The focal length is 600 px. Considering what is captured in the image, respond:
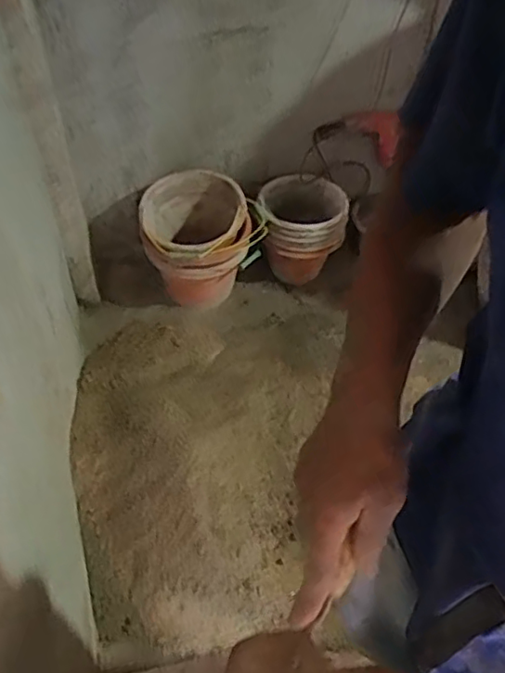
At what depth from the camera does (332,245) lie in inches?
68.39

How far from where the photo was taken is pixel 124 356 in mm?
1480

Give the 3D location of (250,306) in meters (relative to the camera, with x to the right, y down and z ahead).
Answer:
(-0.006, -0.087, 1.771)

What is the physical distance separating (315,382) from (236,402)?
0.820 feet

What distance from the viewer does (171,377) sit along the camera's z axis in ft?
4.727

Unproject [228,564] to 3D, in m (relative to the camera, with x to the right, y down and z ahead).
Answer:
(-0.048, 0.458, 1.170)

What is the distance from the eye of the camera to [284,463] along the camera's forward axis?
134.7 centimetres

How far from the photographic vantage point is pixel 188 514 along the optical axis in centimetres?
119.2

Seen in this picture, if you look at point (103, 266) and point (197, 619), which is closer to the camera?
point (197, 619)

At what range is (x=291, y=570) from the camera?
1232mm

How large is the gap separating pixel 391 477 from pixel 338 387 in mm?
76

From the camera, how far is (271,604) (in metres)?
1.151

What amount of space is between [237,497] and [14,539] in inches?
17.32

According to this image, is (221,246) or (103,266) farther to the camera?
(103,266)

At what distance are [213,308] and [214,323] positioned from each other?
0.149 ft

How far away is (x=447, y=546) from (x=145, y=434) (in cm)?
84.8

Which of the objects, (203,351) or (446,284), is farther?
(203,351)

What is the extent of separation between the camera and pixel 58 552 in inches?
42.16

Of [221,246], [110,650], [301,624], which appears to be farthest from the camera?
[221,246]

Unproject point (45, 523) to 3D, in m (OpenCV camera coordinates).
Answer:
(-0.370, 0.335, 1.056)

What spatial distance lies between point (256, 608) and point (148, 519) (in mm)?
277

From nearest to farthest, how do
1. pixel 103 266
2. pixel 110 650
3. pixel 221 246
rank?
1. pixel 110 650
2. pixel 221 246
3. pixel 103 266

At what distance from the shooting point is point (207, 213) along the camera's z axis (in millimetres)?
1732
